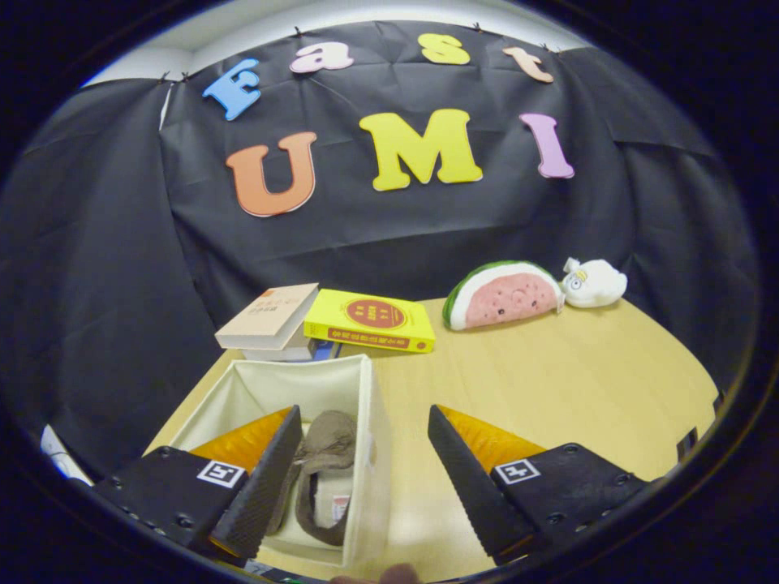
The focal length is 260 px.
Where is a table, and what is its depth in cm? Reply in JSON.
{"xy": [575, 381], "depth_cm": 33.0}
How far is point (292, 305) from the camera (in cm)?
59.5
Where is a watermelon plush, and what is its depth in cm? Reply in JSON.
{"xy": [502, 294], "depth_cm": 53.3}
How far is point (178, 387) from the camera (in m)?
0.710
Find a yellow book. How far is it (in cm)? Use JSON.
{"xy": [371, 321], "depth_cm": 53.6}
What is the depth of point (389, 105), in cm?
61.7
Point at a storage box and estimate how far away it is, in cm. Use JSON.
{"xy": [364, 405], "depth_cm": 21.5}
